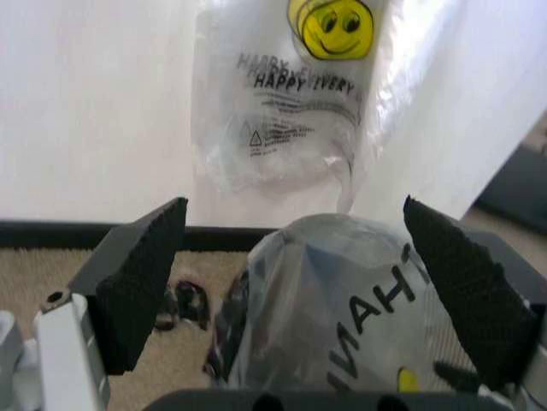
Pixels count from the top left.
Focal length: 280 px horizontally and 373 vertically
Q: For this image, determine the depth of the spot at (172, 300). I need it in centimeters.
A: Around 48.8 centimeters
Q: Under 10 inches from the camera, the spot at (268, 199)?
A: No
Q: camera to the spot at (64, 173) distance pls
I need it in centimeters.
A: Around 41.1 centimeters
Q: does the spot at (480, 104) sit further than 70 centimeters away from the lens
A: No
